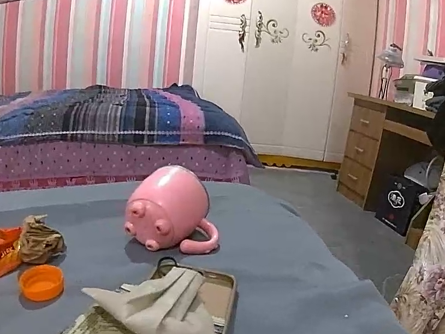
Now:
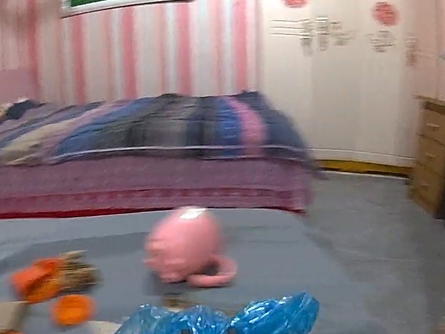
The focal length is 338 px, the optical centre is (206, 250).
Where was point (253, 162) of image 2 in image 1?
[190, 149]
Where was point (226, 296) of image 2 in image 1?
[216, 262]
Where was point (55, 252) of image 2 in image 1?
[8, 222]
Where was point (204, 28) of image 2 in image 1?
[139, 21]
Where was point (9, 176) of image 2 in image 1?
out of view
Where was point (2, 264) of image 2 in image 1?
out of view
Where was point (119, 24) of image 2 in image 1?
[54, 13]
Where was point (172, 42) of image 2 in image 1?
[105, 34]
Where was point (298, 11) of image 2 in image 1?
[237, 7]
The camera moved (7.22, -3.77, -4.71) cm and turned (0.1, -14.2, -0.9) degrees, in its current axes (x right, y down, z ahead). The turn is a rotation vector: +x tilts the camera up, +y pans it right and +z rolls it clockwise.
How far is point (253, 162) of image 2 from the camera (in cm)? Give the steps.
Match in image 1: (190, 149)
Lens distortion: small
Corrected for the turn = (190, 149) rotated by (-0.1, 14.2, 0.9) degrees = (276, 148)
Parallax in x = 276 - 253 = 23 px
Pixels from centre = 276 - 206 = 70 px
Depth = (focal length * move right - pixels from centre * move ahead) / parallax = (338 * 7.22 - 70 * (-4.71)) / 23 = (2440.36 - (-329.7)) / 23 = 2770.06 / 23 = 120.4 cm
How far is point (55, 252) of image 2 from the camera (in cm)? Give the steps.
Match in image 1: (8, 222)
Lens distortion: too large to triangulate
Estimated depth: about 43.9 cm
